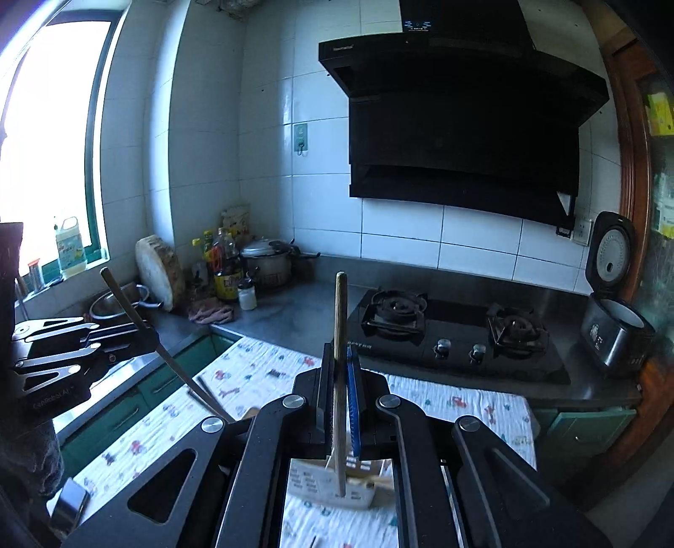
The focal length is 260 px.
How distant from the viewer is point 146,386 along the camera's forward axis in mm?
598

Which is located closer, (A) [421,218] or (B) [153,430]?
(B) [153,430]

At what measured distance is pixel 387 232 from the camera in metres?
1.035

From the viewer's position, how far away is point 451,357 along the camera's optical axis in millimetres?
667

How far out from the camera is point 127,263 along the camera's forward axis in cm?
91.5

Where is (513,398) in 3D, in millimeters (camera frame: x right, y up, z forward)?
(423, -265, 471)

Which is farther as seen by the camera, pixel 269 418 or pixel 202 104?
pixel 202 104

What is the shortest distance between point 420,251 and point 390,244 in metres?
0.130

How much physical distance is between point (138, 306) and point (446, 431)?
102.1 centimetres

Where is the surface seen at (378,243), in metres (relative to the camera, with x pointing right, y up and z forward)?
(0.180, 0.181, 1.067)

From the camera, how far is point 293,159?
1.064 metres

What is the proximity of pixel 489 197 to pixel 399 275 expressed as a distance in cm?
48.6

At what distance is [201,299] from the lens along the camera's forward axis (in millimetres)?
920

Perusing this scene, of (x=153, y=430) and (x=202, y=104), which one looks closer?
(x=153, y=430)

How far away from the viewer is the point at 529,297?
0.852 m

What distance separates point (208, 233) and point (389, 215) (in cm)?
75.6

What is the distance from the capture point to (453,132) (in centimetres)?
70.6
